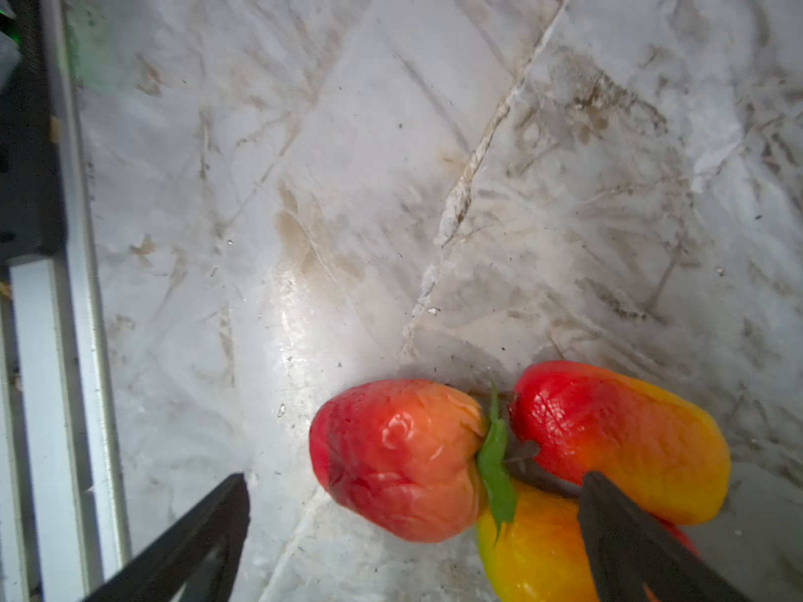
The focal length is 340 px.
the strawberry at (399, 459) fingertip range (inches) ... 0.5
